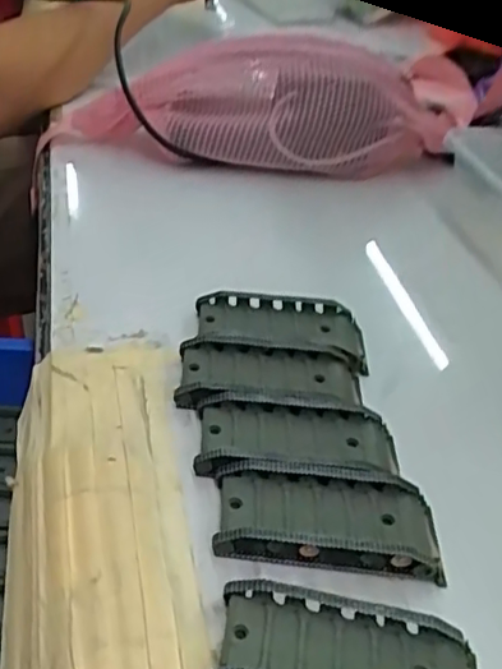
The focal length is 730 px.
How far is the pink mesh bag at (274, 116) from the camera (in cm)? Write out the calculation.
Edge pixels: (40, 147), (501, 69)
Actual size ≈ 36.3 cm
Apparent size = √((501 - 40)² + (147 - 69)²) = 468 px
Distance from the camera = focal length · actual size / apparent size = 730 · 36.3 / 468 = 56.6 cm
